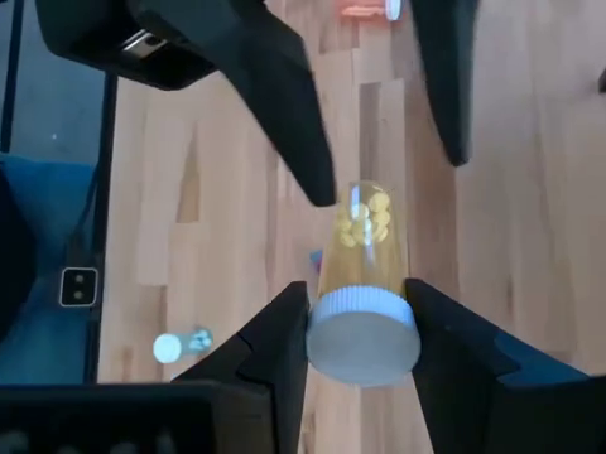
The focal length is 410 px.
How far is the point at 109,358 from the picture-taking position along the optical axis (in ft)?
1.580

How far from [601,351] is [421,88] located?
267 mm

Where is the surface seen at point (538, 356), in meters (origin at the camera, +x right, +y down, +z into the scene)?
(0.038, 0.021, 0.064)

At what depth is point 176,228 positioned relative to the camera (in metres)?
0.467

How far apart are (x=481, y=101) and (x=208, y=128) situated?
0.938 ft

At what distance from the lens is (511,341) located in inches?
2.74

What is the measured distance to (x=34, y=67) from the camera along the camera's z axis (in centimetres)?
188.2

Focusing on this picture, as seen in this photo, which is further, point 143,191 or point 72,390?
point 143,191

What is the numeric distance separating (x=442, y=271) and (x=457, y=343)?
302 millimetres

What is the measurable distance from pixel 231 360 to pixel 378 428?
344 mm

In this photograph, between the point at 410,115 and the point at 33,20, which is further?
the point at 33,20

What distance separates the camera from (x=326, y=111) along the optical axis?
41.4cm

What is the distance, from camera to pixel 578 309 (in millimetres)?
313

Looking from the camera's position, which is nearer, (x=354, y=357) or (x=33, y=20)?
(x=354, y=357)

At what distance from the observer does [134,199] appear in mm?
495

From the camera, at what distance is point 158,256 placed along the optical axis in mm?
472

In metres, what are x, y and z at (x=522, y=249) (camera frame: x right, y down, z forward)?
(0.183, 0.018, 0.333)

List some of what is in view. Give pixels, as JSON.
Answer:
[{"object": "yellow medicine bottle", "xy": [364, 259]}]
